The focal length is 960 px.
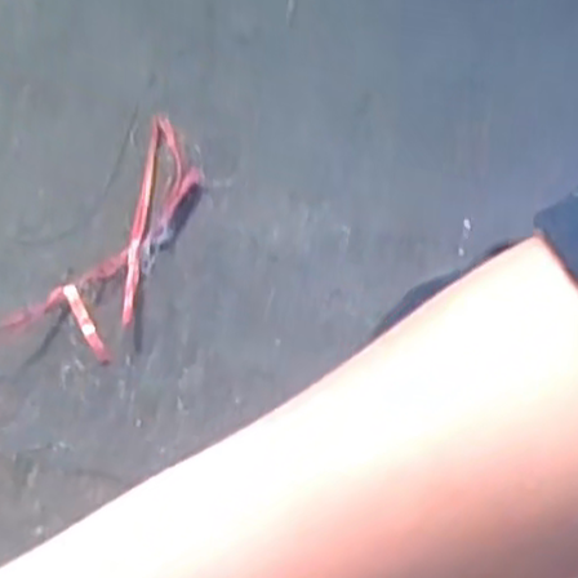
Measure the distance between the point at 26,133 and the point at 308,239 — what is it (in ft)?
1.01

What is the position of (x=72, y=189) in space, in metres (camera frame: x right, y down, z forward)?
(-0.204, -0.093, 0.940)

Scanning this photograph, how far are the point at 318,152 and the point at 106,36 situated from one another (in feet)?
0.92

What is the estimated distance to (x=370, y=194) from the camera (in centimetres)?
102.7

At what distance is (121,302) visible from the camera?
2.857ft

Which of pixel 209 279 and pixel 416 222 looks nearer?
pixel 209 279

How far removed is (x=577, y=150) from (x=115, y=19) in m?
0.58

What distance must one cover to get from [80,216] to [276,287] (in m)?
0.20

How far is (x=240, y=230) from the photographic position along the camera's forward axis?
36.15 inches

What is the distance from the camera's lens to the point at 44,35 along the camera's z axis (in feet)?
3.63

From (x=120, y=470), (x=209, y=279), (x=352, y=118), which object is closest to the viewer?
(x=120, y=470)

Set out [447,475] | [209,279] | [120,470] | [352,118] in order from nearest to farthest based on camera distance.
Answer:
[447,475] < [120,470] < [209,279] < [352,118]

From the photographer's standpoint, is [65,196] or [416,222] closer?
[65,196]

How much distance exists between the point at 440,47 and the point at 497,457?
0.94 metres

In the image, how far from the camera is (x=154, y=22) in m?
1.11

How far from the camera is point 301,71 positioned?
43.94 inches

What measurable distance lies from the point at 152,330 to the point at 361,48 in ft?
1.51

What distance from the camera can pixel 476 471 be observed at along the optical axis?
8.89 inches

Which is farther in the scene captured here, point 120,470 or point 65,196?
point 65,196

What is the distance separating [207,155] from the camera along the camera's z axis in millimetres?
960

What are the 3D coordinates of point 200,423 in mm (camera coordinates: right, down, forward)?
(-75, 114, 811)

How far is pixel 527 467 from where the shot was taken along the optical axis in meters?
0.23

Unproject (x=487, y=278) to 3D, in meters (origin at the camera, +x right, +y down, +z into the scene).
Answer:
(0.054, -0.003, 0.262)
